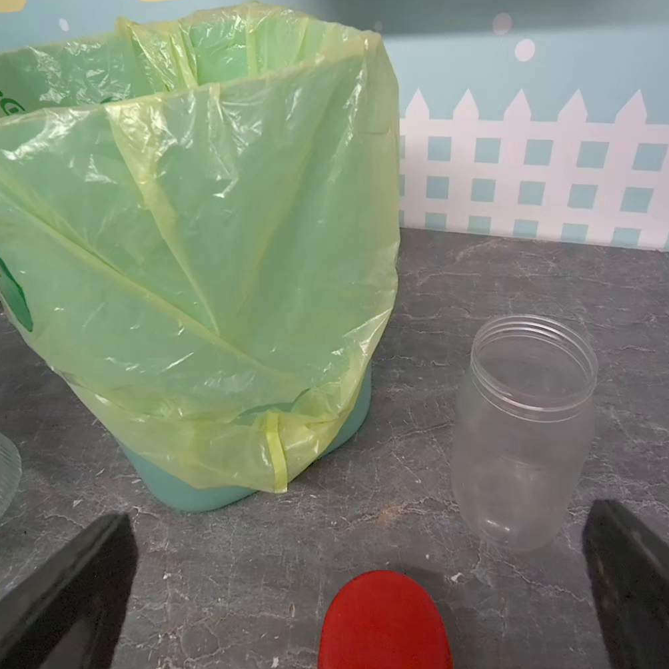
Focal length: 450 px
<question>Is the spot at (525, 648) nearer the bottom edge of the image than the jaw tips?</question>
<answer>Yes.</answer>
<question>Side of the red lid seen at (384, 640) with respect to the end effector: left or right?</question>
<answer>right</answer>
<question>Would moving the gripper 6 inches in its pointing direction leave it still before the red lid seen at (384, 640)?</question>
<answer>No.</answer>
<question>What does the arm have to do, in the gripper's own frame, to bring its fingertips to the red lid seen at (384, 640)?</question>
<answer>Right by 0.7 inches, down by 6.4 inches and forward by 2.7 inches.</answer>
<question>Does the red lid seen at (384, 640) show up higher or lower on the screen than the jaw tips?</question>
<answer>Lower.</answer>
